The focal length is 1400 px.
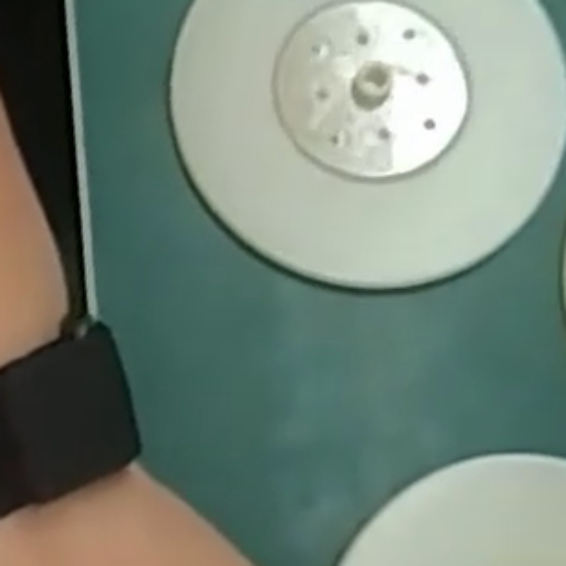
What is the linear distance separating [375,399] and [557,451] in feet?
0.131

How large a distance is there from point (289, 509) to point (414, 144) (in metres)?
0.083

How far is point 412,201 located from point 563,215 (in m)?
0.034

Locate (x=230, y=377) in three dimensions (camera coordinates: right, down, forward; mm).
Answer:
(-11, 20, 298)

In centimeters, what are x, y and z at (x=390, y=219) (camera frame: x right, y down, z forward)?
(2.3, -1.4, 30.4)

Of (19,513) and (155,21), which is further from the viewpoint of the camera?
(155,21)

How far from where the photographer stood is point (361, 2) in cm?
30.9

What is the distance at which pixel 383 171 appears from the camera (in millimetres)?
305

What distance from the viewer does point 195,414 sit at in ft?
0.973

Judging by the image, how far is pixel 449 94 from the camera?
1.006 ft

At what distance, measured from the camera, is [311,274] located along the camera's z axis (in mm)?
303

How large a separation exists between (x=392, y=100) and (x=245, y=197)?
1.52 inches

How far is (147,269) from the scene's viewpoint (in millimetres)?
301

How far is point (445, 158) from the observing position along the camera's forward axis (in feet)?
0.999

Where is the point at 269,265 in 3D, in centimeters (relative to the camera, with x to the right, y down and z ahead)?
(-0.3, -0.4, 30.3)

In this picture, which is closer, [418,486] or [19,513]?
[19,513]

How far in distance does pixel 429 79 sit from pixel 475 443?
0.260ft

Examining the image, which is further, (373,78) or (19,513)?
(373,78)

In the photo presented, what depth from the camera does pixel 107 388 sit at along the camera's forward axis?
0.729 feet

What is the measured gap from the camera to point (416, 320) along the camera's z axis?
0.993ft

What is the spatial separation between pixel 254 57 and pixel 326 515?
0.100 meters
